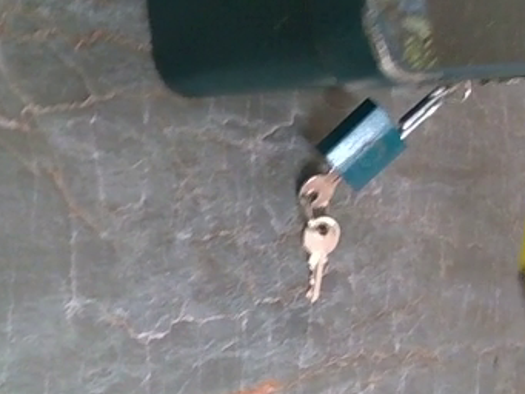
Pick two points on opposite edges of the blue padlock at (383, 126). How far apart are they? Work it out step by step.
Physical size ≈ 2.2 cm
Edges: (362, 103), (403, 147)
Apparent size = sqrt((403 - 362)^2 + (147 - 103)^2) = 60 px
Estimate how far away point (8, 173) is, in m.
0.145
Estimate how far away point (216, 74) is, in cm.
15.3
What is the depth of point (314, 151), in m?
0.216
